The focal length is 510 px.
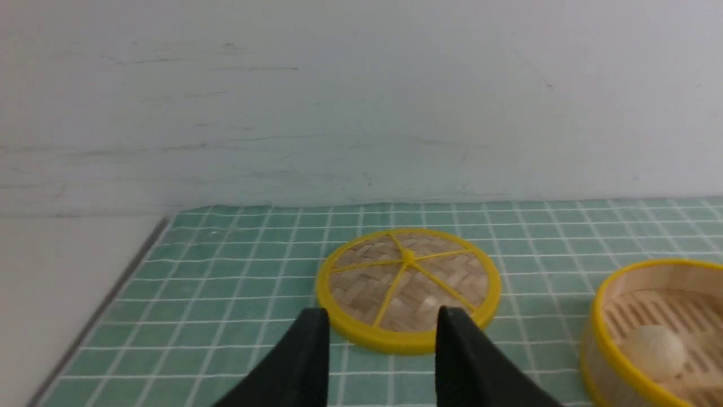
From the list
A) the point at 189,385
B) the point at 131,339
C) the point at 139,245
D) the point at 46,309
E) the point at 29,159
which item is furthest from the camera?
the point at 29,159

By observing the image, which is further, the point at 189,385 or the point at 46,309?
the point at 46,309

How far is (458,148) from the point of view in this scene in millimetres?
782

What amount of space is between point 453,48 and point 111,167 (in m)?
0.557

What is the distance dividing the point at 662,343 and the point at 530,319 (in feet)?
0.472

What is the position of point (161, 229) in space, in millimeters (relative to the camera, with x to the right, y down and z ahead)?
(-314, 30, 794)

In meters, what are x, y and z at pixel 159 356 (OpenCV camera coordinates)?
(-0.222, 0.159, 0.554)

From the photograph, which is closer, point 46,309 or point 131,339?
point 131,339

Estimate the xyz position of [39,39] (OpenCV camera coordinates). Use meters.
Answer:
(-0.452, -0.237, 0.711)

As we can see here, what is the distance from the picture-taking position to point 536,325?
57.4 centimetres

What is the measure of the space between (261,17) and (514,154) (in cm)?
41.9

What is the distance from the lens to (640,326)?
0.492m

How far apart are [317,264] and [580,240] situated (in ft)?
1.211

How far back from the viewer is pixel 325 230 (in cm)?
76.6

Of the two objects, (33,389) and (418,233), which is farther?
(418,233)

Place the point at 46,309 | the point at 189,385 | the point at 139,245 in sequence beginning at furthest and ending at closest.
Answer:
the point at 139,245 → the point at 46,309 → the point at 189,385

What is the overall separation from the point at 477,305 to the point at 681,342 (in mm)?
198

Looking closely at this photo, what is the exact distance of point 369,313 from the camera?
571 mm

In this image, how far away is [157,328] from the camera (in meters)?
0.591

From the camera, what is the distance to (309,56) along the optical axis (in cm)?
71.4

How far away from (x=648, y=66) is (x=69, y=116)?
84.1 cm

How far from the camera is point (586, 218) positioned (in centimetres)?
76.9

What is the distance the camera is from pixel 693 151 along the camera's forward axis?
77.3 cm
